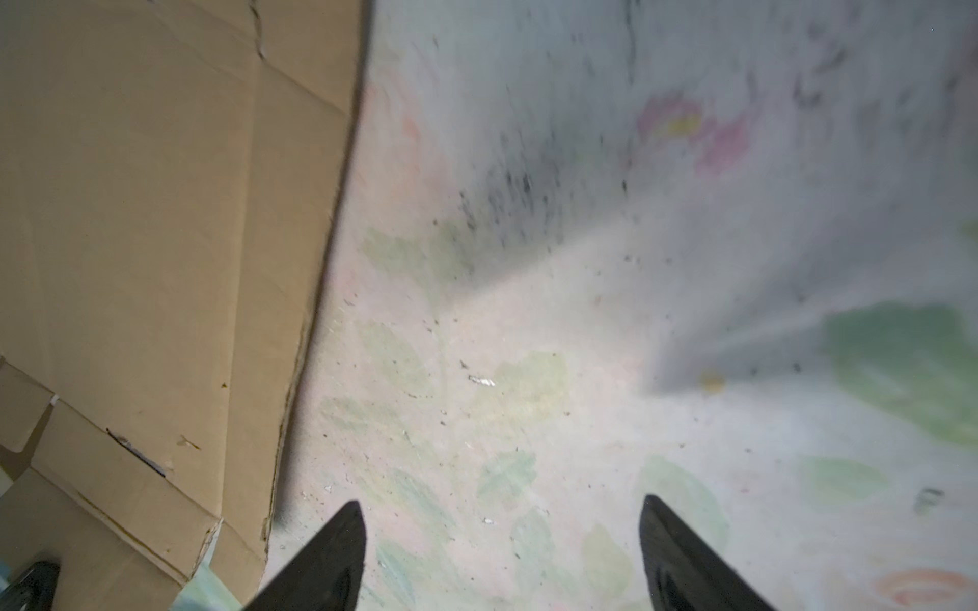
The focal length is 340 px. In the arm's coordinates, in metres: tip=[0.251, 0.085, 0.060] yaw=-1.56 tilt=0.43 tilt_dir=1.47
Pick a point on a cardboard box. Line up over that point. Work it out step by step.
Cardboard box: at (178, 109)
Spot straight below the gripper: (544, 406)
Error right in the picture ≈ -0.165 m
Error up in the picture ≈ 0.101 m
Picture right, in the arm's axes = (cos(yaw), sin(yaw)) = (cos(-1.56), sin(-1.56)) = (0.011, -1.000)
Picture up, in the arm's axes = (-sin(yaw), cos(yaw)) = (1.000, 0.011)
Move = error right × picture right + error up × picture up = -0.165 × (0.011, -1.000) + 0.101 × (1.000, 0.011) = (0.099, 0.166) m
Goal = tip + move = (0.251, 0.085) + (0.099, 0.166) = (0.350, 0.251) m
Length of the move = √(0.099² + 0.166²) = 0.193 m
Lined up before moving (within 0.02 m)? 0.193 ≥ 0.02, so no
